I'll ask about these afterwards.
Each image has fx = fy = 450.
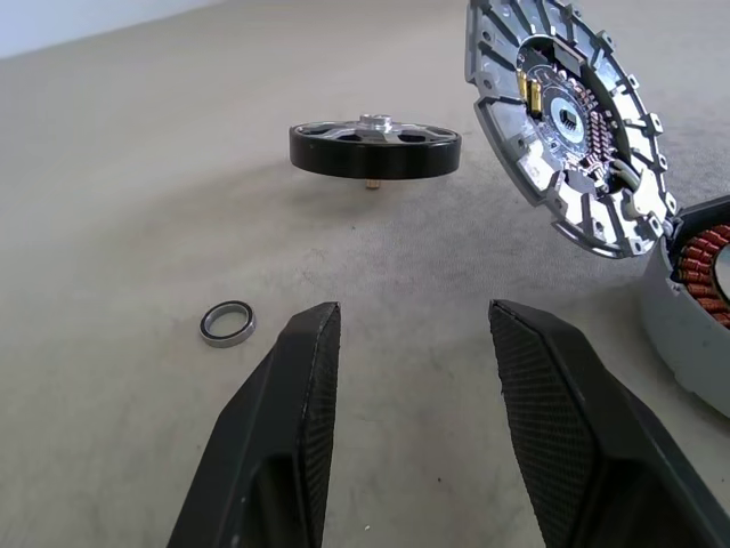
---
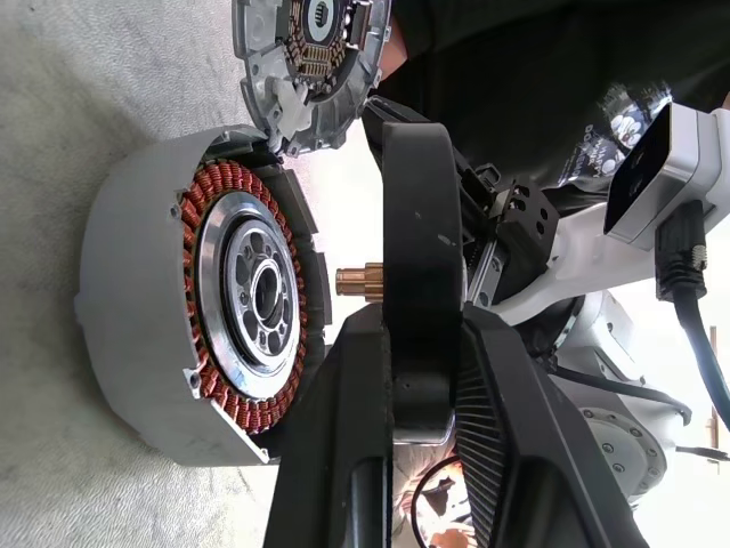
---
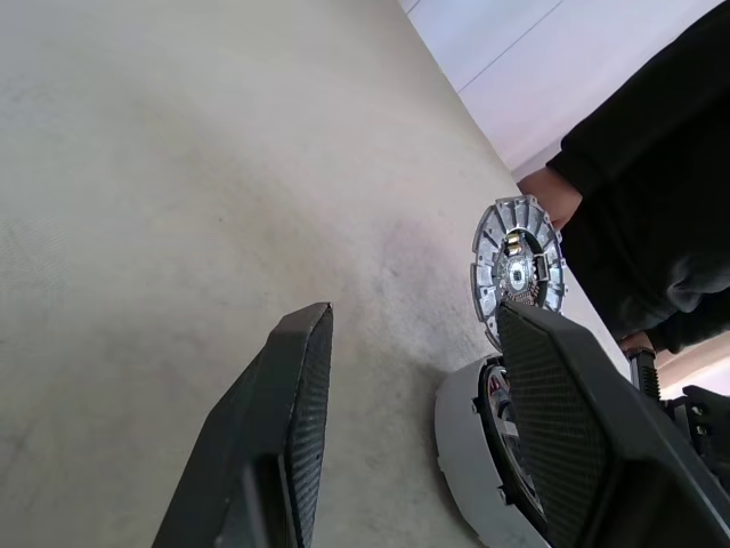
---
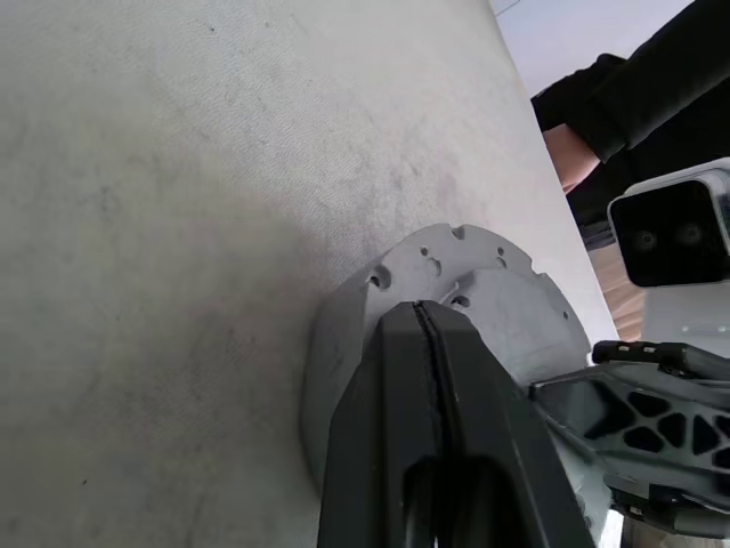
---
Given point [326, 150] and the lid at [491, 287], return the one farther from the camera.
point [326, 150]
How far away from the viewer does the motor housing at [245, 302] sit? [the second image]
around 119 millimeters
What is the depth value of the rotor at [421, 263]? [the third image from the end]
around 81 millimeters
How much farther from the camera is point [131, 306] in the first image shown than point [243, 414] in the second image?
59 millimeters
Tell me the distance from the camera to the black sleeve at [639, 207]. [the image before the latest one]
around 781 millimeters
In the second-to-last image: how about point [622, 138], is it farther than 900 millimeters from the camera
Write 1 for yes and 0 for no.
0
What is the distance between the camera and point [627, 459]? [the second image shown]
around 238 millimeters
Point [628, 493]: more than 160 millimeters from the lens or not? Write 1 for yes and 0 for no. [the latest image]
0
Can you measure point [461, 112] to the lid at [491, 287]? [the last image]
around 237 millimeters
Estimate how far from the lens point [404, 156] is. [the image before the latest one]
around 362 millimeters
